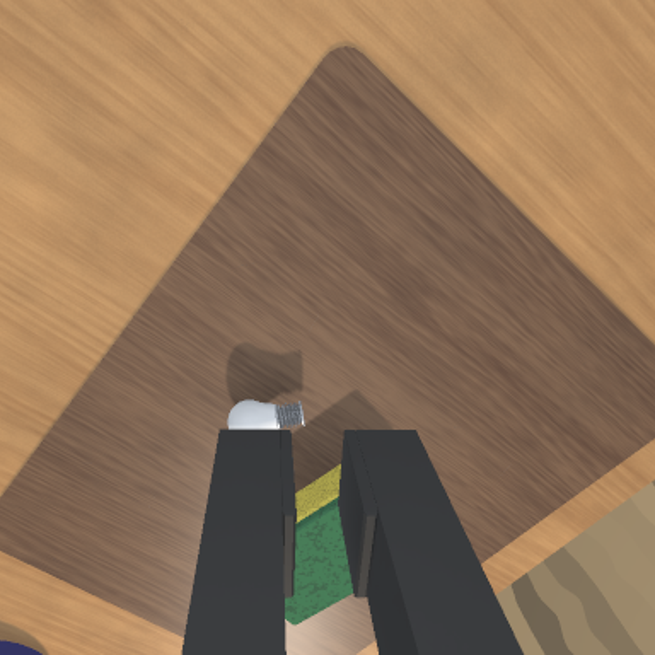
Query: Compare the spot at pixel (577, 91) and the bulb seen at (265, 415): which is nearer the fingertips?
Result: the bulb seen at (265, 415)
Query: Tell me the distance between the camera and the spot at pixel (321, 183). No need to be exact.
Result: 201 millimeters
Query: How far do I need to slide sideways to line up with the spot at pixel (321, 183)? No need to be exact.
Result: 13 millimeters right
